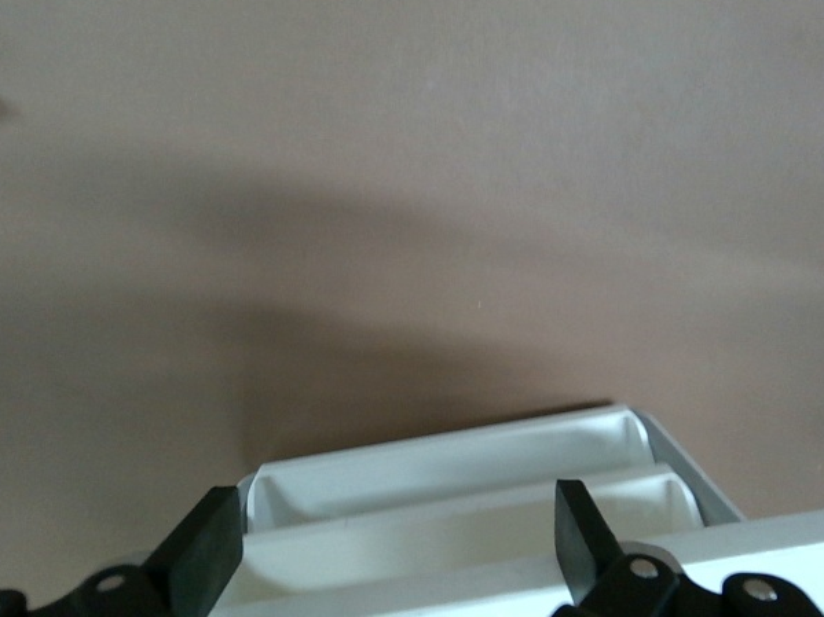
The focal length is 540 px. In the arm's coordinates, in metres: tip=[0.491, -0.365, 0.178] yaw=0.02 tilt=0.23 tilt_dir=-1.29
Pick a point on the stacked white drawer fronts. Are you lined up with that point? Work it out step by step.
Stacked white drawer fronts: at (458, 485)
Going straight down, the gripper lands at: (400, 304)
Gap right in the picture ≈ 0.035 m
Gap up in the picture ≈ -0.120 m
Picture right, in the arm's axes = (cos(yaw), sin(yaw)) = (cos(0.02), sin(0.02)) = (1.000, 0.020)
Picture up, in the arm's axes = (-sin(yaw), cos(yaw)) = (-0.020, 1.000)
Move = gap right × picture right + gap up × picture up = 0.035 × (1.000, 0.020) + (-0.120) × (-0.020, 1.000) = (0.037, -0.119) m
Target = tip + move = (0.491, -0.365) + (0.037, -0.119) = (0.528, -0.484) m
Length of the move = √(0.037² + (-0.119)²) = 0.125 m
Lined up (within 0.02 m)? 0.125 ≥ 0.02, so no
